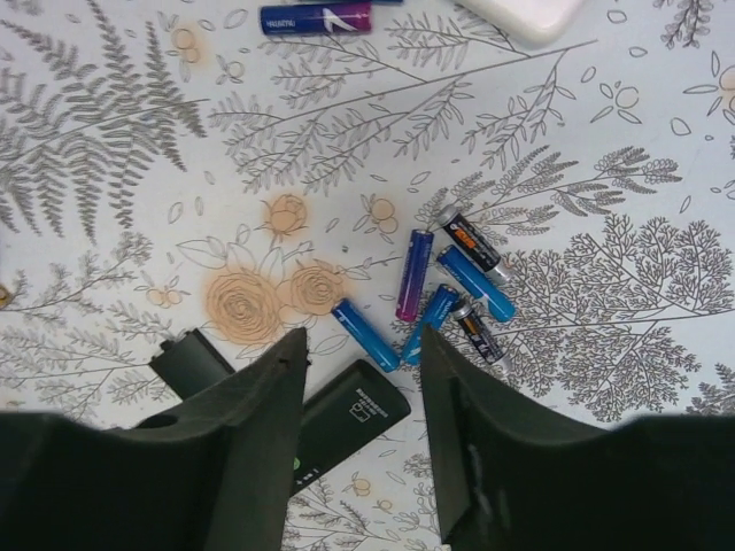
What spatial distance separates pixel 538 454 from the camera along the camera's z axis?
4.4cm

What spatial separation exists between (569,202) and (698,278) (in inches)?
2.67

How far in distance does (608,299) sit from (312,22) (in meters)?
0.172

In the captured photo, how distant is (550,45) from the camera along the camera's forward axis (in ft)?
0.557

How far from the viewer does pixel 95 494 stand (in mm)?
37

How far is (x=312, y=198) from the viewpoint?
20.4cm

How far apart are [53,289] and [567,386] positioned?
0.905ft

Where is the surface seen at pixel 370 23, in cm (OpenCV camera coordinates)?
(0.1, -9.7, 16.8)

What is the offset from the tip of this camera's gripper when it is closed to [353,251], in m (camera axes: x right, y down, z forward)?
(-0.006, -0.032, 0.063)

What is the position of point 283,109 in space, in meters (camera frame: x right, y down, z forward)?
(-0.036, -0.073, 0.192)

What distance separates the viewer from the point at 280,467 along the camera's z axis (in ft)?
0.311

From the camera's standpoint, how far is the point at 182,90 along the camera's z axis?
194mm

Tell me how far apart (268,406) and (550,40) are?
156 millimetres

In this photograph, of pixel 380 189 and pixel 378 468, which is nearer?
pixel 380 189

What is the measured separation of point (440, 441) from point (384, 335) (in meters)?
0.129

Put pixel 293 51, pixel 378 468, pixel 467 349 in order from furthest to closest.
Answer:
pixel 378 468, pixel 467 349, pixel 293 51

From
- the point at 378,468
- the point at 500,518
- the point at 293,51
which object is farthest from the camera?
the point at 378,468

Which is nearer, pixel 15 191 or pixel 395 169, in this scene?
pixel 395 169

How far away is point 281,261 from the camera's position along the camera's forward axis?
218mm

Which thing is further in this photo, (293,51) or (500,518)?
(293,51)

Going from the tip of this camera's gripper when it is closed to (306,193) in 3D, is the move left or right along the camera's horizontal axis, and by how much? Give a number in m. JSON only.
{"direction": "left", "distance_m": 0.027}

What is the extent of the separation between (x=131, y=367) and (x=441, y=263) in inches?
7.32

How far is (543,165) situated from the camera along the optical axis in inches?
7.34

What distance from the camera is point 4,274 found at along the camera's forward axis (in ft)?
0.798

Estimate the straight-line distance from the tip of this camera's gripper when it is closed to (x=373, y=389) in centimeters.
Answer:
8.2

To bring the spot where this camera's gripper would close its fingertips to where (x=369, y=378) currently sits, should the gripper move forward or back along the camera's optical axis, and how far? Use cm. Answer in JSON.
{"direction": "forward", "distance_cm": 7.4}

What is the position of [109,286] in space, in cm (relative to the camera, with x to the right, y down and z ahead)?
(-13.7, 0.3, 23.7)
